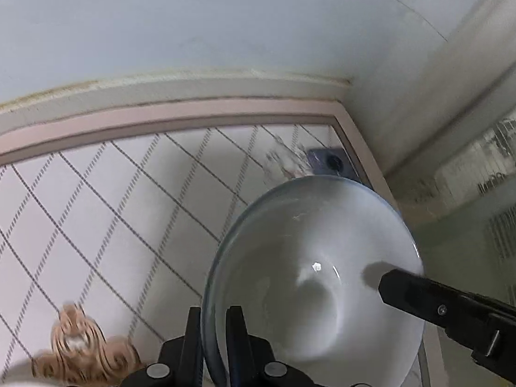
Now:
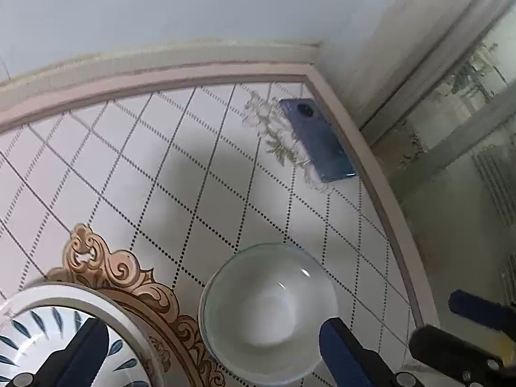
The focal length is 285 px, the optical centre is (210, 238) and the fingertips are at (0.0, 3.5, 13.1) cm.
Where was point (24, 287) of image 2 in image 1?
[10, 369]
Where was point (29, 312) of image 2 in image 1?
out of view
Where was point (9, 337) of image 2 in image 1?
out of view
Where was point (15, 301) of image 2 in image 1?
out of view
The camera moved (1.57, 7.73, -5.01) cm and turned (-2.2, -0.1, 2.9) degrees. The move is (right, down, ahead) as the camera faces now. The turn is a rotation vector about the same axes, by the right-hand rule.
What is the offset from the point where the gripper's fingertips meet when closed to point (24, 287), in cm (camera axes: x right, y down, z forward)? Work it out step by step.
Match in image 1: (10, 369)
Lens distortion: too large to triangulate
Depth by eye ≈ 26.8 cm
Right of the camera ≈ -21.0 cm
Down from the camera ≈ 5.5 cm
From the fingertips = (right, down, depth) − fingertips = (-21.0, 5.5, 26.8) − (0.0, 3.5, 13.1) = (-21.0, 2.0, 13.7) cm
Between the fingers? no
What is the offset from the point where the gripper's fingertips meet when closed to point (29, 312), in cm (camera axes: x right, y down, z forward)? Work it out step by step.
Match in image 1: out of view, so can't triangulate
Depth by eye ≈ 22.7 cm
Right of the camera ≈ -17.4 cm
Down from the camera ≈ 7.1 cm
From the fingertips = (right, down, depth) − fingertips = (-17.4, 7.1, 22.7) − (0.0, 3.5, 13.1) = (-17.4, 3.6, 9.6) cm
Between the fingers? no
